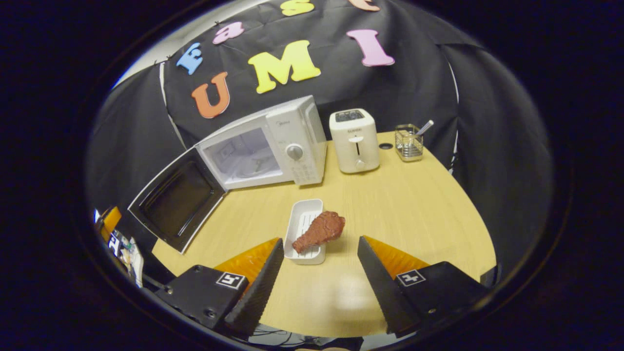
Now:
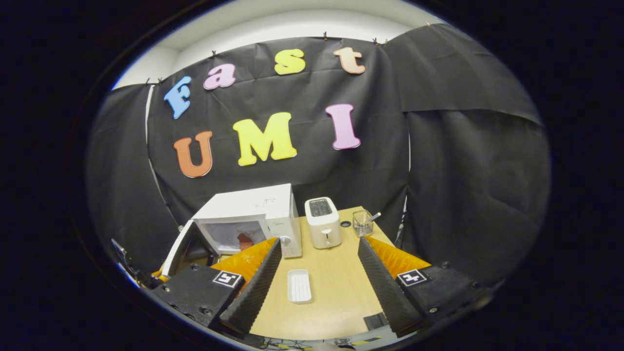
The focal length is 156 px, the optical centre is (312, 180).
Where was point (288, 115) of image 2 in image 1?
[306, 41]
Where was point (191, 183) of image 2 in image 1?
[211, 125]
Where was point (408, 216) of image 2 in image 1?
[459, 158]
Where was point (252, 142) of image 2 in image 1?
[270, 69]
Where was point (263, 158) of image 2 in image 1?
[283, 81]
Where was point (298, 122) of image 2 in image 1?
[318, 46]
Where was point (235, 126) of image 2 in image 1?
[250, 61]
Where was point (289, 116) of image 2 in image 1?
[307, 42]
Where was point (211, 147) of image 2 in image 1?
[227, 84]
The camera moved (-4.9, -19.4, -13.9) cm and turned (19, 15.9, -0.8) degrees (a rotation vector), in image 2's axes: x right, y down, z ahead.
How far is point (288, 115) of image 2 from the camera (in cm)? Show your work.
In image 1: (306, 41)
Lens distortion: too large to triangulate
Depth ≈ 83.6 cm
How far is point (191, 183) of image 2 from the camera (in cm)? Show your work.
In image 1: (211, 125)
Lens distortion: too large to triangulate
Depth ≈ 81.6 cm
